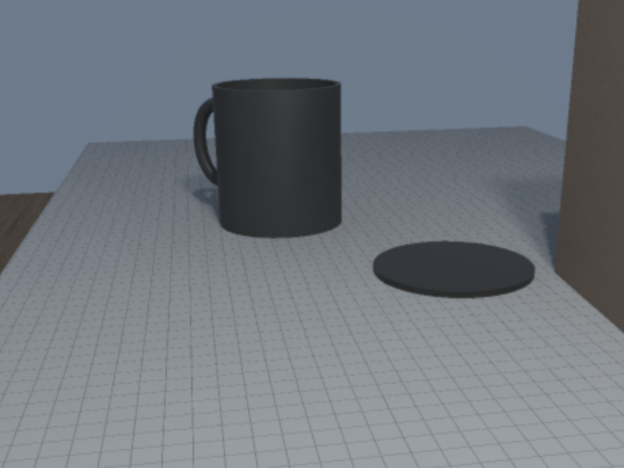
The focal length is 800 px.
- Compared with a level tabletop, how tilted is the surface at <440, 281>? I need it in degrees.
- 0°
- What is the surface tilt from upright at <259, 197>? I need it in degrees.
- 0°
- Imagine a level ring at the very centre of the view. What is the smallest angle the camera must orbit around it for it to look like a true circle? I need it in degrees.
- 74°
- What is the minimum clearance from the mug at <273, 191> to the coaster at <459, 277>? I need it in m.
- 0.07 m
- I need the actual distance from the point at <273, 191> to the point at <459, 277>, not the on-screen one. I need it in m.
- 0.15 m
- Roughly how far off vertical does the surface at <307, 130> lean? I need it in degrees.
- 0°
